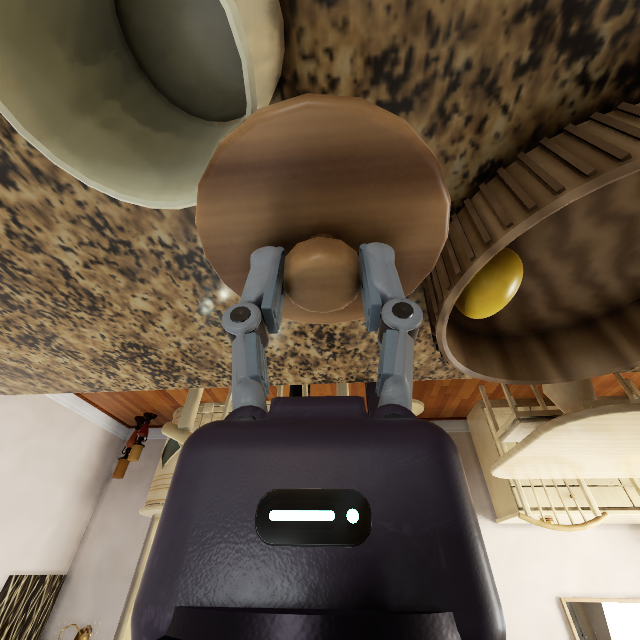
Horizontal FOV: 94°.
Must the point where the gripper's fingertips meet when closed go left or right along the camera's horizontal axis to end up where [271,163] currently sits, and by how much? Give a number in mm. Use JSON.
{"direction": "left", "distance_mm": 18}

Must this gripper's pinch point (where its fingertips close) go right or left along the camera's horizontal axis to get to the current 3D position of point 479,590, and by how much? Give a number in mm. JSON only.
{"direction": "right", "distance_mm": 22}

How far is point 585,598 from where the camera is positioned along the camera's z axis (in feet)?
6.775

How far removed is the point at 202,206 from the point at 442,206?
0.093m

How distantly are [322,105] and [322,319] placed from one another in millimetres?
100

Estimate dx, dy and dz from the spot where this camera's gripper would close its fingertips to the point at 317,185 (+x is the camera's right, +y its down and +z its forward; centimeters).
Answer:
(-0.2, -3.2, -1.0)

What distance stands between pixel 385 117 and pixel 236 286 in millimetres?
95

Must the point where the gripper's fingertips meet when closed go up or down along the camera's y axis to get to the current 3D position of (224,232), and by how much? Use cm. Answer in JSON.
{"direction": "up", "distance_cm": 1.9}

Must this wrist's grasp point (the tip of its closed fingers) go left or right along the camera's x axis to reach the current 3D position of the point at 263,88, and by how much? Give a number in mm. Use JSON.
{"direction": "left", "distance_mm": 25}

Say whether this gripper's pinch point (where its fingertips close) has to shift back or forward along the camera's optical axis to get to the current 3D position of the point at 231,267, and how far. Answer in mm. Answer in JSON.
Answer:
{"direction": "forward", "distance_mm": 19}

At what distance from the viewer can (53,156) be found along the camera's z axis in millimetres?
129

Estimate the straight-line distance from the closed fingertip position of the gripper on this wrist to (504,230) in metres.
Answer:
0.161

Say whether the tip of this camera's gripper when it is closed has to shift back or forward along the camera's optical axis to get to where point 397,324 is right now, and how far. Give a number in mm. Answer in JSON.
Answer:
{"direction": "back", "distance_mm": 28}

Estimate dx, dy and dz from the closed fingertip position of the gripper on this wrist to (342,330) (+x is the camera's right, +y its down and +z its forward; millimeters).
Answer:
(30, 32, 295)

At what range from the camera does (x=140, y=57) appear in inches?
7.57

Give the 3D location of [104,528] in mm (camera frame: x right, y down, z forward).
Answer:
(-1911, 1849, 2642)

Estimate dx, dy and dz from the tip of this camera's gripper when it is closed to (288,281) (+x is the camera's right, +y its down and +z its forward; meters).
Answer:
(-0.013, 0.003, -0.008)

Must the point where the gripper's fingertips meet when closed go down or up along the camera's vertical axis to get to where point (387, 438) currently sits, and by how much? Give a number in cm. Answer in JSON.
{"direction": "down", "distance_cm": 4.0}

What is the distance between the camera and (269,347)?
0.447 metres

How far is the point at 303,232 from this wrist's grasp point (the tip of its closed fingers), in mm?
21
